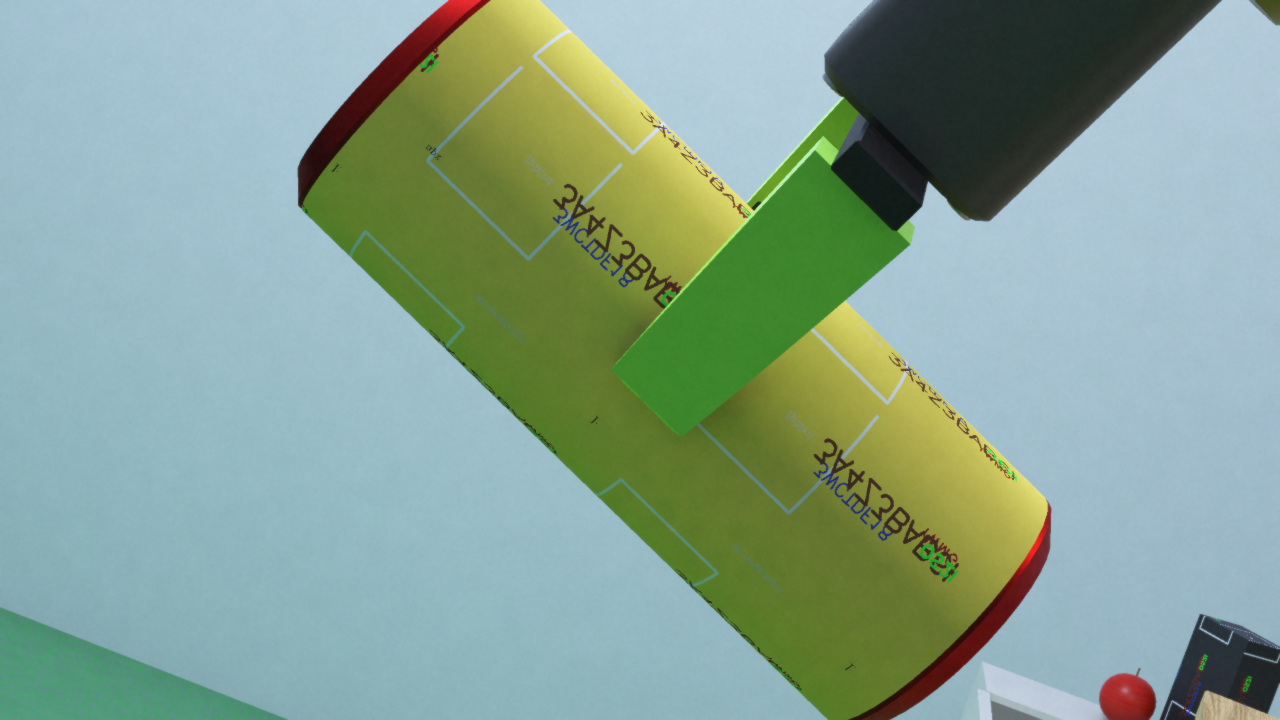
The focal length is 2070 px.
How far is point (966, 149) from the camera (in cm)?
30.6
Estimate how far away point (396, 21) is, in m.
3.482
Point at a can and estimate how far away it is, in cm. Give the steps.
Pixel: (574, 269)
Endpoints: (379, 65), (981, 648)
Apparent size = √((981 − 379)² + (648 − 65)²) = 838 px
True size ≈ 13.3 cm
Distance from the camera = focal length × true size ÷ apparent size = 2070 × 13.3 ÷ 838 = 32.9 cm
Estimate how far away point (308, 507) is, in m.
3.543
